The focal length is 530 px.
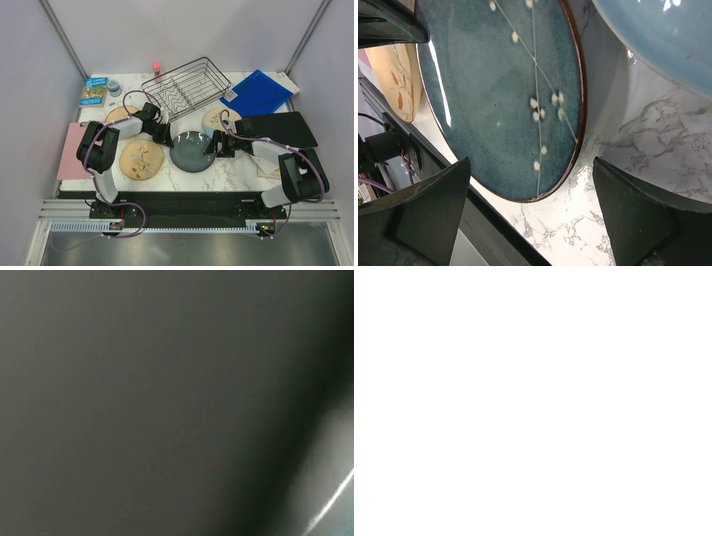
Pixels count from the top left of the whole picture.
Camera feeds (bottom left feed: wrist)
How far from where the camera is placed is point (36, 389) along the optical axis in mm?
127

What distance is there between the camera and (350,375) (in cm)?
22.0

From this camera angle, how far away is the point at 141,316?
0.14 m

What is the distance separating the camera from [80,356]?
0.13m

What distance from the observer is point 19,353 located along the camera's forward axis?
123 millimetres

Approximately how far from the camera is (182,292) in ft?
0.48

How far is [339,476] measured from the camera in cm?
23.1

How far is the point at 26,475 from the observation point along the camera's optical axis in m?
0.13

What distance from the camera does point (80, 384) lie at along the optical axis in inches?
5.27

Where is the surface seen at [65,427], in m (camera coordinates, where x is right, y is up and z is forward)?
(-0.028, -0.006, 0.134)

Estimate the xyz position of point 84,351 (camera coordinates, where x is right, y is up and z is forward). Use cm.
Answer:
(-2.3, 1.2, 13.3)
